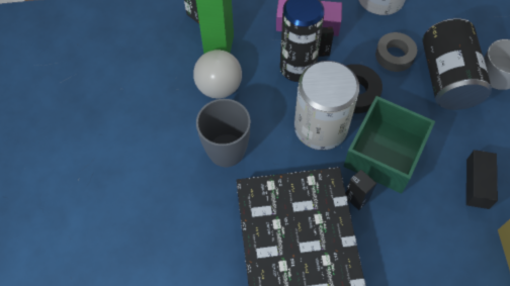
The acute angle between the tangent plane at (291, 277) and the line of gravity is 90 deg.
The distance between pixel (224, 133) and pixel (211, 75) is 8.2 centimeters.
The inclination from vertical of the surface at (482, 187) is 90 deg.
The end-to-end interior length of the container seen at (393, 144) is 8.4 centimeters.
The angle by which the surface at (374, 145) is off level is 0 deg.
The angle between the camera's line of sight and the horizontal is 63 deg.
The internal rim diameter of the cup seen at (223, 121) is 6.2 centimeters.
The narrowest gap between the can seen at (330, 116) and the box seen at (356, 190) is 6.1 centimeters.
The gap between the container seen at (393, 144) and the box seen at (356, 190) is 2.1 centimeters.
